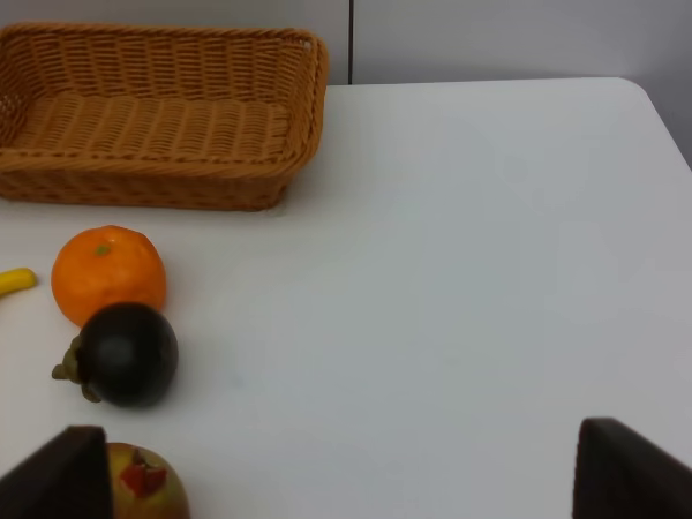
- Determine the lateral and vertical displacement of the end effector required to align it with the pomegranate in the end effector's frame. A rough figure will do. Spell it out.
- eight centimetres left and fourteen centimetres down
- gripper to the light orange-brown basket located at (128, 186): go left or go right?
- left
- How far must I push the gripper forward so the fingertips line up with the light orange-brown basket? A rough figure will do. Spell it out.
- forty-one centimetres
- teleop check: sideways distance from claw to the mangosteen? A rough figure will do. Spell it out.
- eleven centimetres left
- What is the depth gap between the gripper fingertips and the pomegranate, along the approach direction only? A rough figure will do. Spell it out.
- sixteen centimetres
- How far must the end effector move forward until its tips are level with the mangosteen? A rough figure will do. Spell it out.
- twenty-five centimetres
